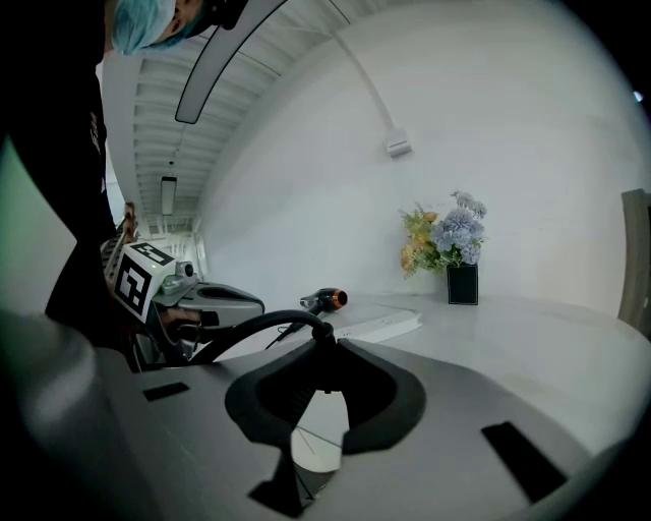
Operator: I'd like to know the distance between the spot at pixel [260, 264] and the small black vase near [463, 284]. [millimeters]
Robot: About 1227 mm.
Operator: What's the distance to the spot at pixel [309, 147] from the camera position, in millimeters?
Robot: Close to 744 mm.
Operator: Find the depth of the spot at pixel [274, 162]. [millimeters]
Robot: It's 930 mm away.
